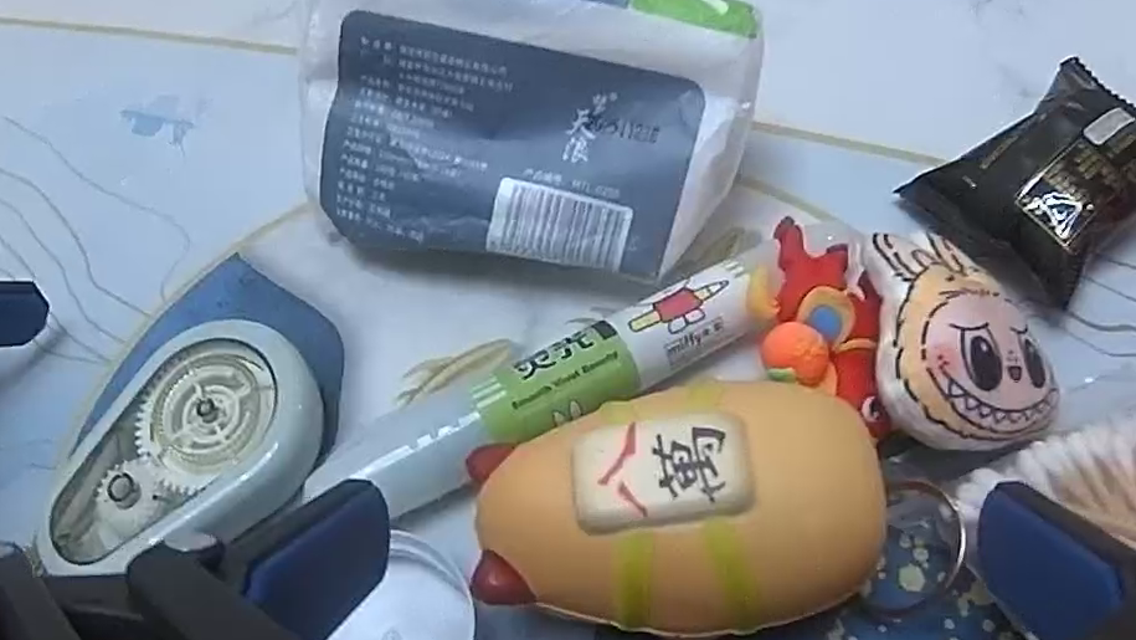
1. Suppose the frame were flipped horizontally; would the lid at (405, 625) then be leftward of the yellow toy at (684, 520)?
No
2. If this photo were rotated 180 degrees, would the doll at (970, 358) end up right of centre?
No
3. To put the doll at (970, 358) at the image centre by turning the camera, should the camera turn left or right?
Right
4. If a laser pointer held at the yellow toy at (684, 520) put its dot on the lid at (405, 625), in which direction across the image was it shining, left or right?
Left
